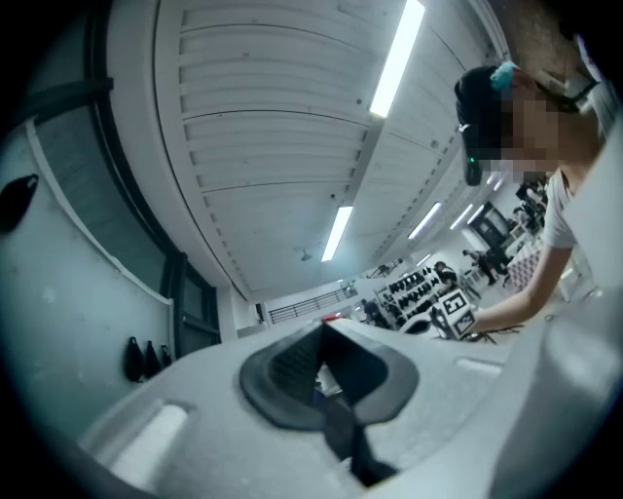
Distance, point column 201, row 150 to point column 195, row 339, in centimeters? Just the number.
194.1
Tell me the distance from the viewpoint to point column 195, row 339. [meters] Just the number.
1.195
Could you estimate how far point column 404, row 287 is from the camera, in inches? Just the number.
139.1
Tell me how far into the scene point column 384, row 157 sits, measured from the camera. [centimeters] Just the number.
174.2
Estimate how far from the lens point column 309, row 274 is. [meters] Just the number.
3.662
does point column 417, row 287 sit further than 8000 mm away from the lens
No.
